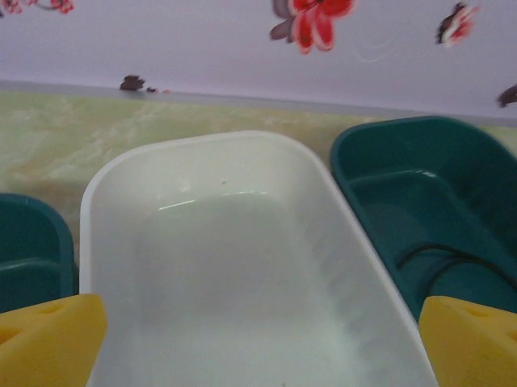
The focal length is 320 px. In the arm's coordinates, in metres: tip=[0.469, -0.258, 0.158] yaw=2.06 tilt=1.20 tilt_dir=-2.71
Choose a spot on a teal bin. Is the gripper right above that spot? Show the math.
Teal bin: at (426, 181)
Going straight down, the gripper lands at: (233, 375)
Gap right in the picture ≈ 0.181 m
Gap up in the picture ≈ 0.173 m
Picture right, in the arm's axes = (cos(yaw), sin(yaw)) = (cos(2.06), sin(2.06)) = (-0.470, 0.883)
Picture up, in the arm's axes = (-sin(yaw), cos(yaw)) = (-0.883, -0.470)
Move = gap right × picture right + gap up × picture up = 0.181 × (-0.470, 0.883) + 0.173 × (-0.883, -0.470) = (-0.238, 0.079) m
New position = tip + move = (0.469, -0.258) + (-0.238, 0.079) = (0.231, -0.179) m
Length of the move = √((-0.238)² + 0.079²) = 0.251 m
Lined up (within 0.02 m)? 0.251 ≥ 0.02, so no
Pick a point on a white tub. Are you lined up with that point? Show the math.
White tub: at (234, 268)
Going straight down, the gripper lands at: (233, 375)
Gap right in the picture ≈ -0.004 m
Gap up in the picture ≈ 0.071 m
Picture right, in the arm's axes = (cos(yaw), sin(yaw)) = (cos(2.06), sin(2.06)) = (-0.470, 0.883)
Picture up, in the arm's axes = (-sin(yaw), cos(yaw)) = (-0.883, -0.470)
Move = gap right × picture right + gap up × picture up = -0.004 × (-0.470, 0.883) + 0.071 × (-0.883, -0.470) = (-0.061, -0.037) m
New position = tip + move = (0.469, -0.258) + (-0.061, -0.037) = (0.408, -0.295) m
Length of the move = √((-0.061)² + (-0.037)²) = 0.071 m
Lined up (within 0.02 m)? 0.071 ≥ 0.02, so no
